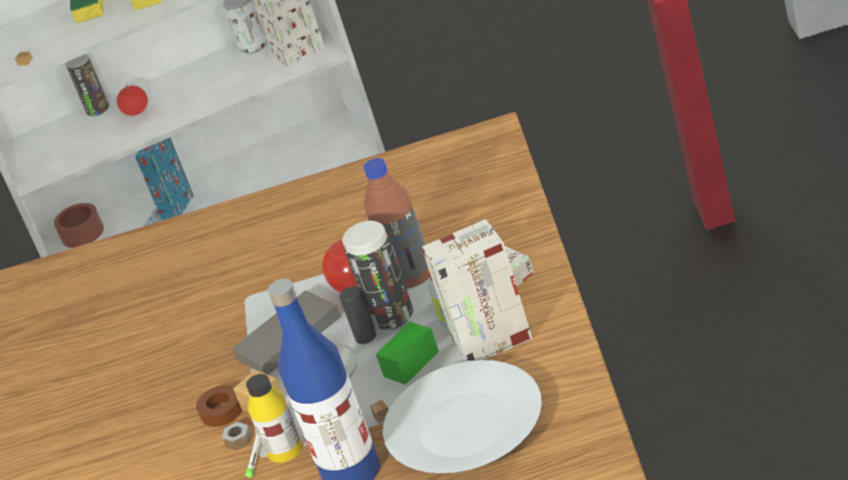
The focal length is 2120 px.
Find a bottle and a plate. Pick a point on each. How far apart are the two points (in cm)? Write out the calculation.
Bottle: pixel (272, 420), depth ≈ 265.3 cm
Plate: pixel (462, 416), depth ≈ 266.7 cm
Offset in the image plane ≈ 23.8 cm
Depth offset = 266.7 - 265.3 = 1.4 cm
Total distance = √(offset in the image plane² + depth offset²) = √(23.8² + 1.4²) = 23.8 cm
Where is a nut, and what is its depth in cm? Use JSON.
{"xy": [236, 436], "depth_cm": 273.1}
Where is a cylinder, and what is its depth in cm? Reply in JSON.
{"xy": [357, 315], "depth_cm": 281.0}
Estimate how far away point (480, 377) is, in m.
2.705
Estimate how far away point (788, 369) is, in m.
3.768
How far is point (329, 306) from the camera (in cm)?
288.9
